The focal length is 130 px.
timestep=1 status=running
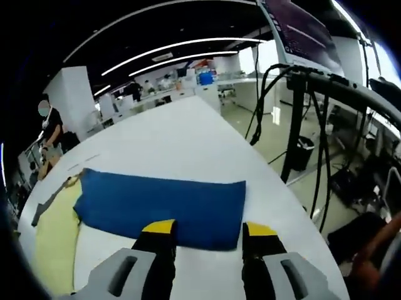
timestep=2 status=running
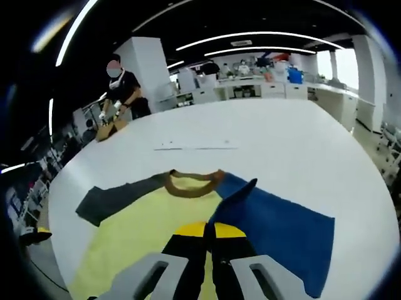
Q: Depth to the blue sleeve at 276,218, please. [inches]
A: 6
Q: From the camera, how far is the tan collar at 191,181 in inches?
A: 11
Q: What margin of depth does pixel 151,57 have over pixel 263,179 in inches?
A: 74
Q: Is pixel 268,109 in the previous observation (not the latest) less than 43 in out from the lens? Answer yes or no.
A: No
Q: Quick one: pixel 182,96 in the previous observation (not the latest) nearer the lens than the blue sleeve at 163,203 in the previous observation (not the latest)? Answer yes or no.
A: No
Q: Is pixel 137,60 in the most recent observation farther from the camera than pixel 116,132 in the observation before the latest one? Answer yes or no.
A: Yes
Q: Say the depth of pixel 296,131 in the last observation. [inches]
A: 14
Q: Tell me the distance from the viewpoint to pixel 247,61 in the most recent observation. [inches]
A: 180
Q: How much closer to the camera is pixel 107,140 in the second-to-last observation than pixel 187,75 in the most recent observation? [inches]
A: 57
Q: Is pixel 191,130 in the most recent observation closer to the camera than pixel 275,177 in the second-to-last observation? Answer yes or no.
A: No
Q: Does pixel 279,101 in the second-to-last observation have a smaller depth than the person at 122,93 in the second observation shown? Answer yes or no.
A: No
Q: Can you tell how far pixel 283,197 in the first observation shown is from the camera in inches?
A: 5
